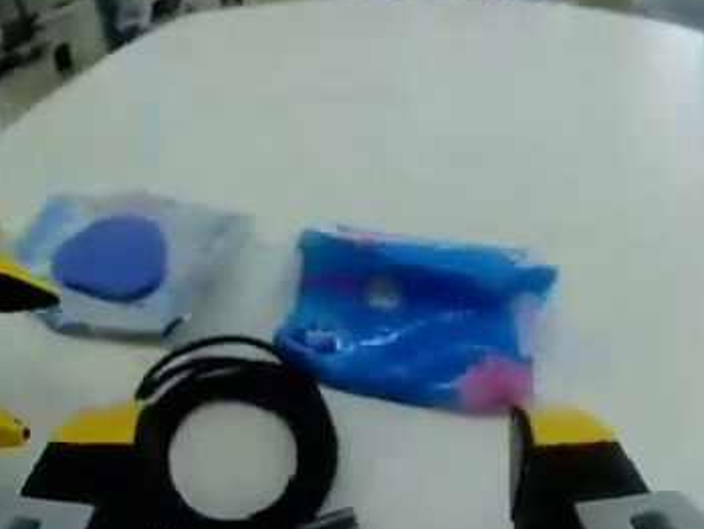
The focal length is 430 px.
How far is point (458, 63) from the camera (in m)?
0.51
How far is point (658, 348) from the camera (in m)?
0.18
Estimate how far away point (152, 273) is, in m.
0.27
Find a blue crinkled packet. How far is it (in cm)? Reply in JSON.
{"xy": [416, 315], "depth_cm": 21.2}
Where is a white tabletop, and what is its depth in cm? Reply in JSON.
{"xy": [642, 152], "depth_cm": 31.7}
